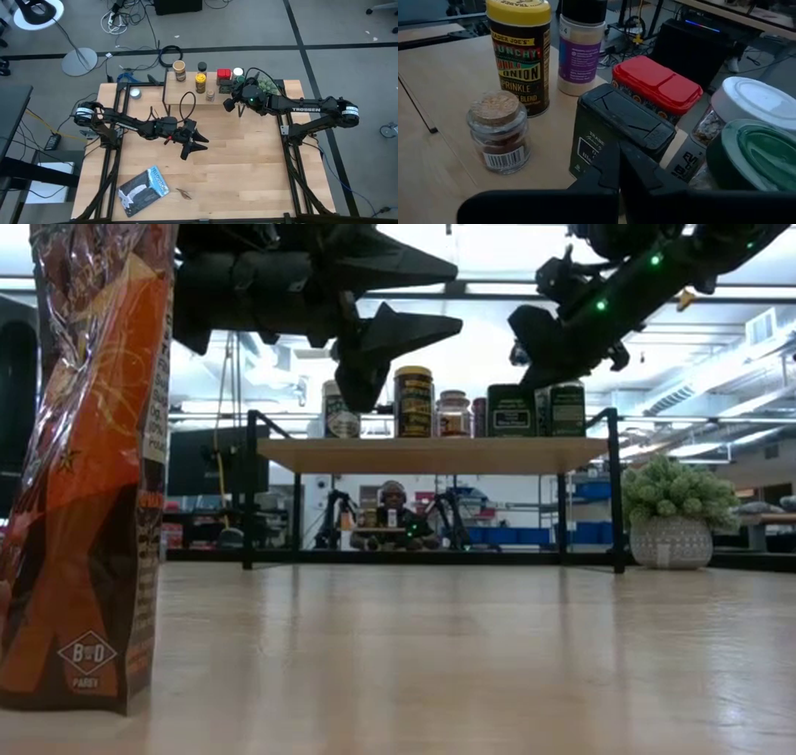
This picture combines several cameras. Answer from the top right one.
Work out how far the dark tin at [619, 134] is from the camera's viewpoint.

approximately 108 millimetres

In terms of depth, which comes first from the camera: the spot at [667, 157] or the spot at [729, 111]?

the spot at [729, 111]

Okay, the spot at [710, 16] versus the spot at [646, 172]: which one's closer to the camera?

the spot at [646, 172]

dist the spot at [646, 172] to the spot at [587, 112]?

approximately 57 millimetres

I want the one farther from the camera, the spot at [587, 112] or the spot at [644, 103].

the spot at [644, 103]

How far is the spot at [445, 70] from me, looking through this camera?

approximately 243 millimetres

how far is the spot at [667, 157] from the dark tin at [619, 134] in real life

approximately 115 millimetres

